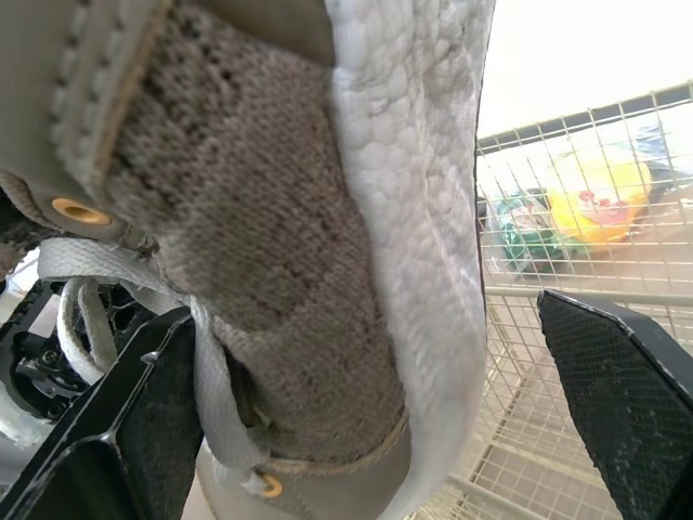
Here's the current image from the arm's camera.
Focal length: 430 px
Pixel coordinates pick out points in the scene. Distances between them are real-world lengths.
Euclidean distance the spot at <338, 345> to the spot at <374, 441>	3 cm
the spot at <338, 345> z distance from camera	7 cm
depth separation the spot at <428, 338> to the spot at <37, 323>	7 cm
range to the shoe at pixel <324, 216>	6 cm
